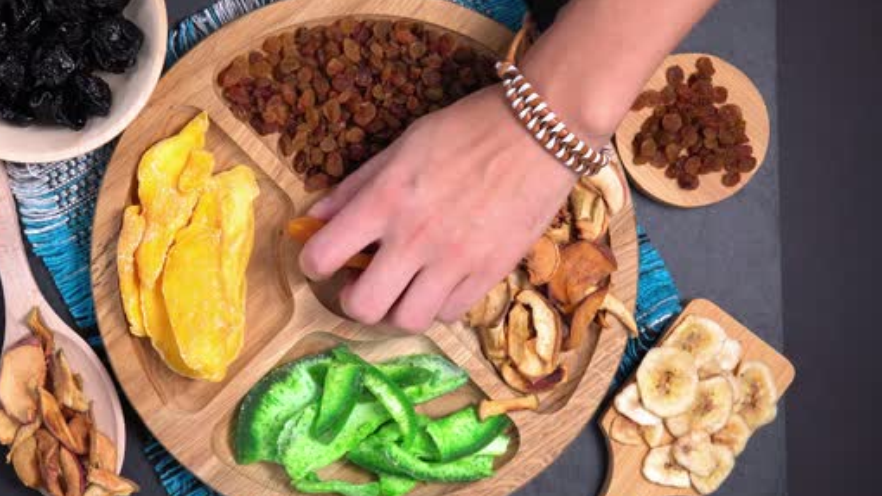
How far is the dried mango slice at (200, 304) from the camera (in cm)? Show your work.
Edge pixels: (187, 228), (203, 380)
Physical size ~ 7.3 cm
Size in the image = sqrt((203 - 187)**2 + (380 - 228)**2) = 153 px
Focal length ~ 1410 px
Depth = focal length * physical size / size in the image = 1410 * 7.3 / 153 = 67.3 cm
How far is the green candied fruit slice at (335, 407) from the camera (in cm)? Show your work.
Edge pixels: (346, 362), (326, 442)
Physical size ~ 4.0 cm
Size in the image = sqrt((346 - 326)**2 + (442 - 362)**2) = 82 px
Depth = focal length * physical size / size in the image = 1410 * 4.0 / 82 = 68.8 cm
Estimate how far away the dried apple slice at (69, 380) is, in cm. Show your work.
Edge pixels: (57, 349), (77, 411)
Physical size ~ 3.3 cm
Size in the image = sqrt((77 - 57)**2 + (411 - 349)**2) = 65 px
Depth = focal length * physical size / size in the image = 1410 * 3.3 / 65 = 71.6 cm
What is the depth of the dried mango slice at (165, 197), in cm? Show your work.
Edge pixels: (204, 112), (141, 283)
Physical size ~ 8.8 cm
Size in the image = sqrt((204 - 141)**2 + (283 - 112)**2) = 182 px
Depth = focal length * physical size / size in the image = 1410 * 8.8 / 182 = 68.2 cm
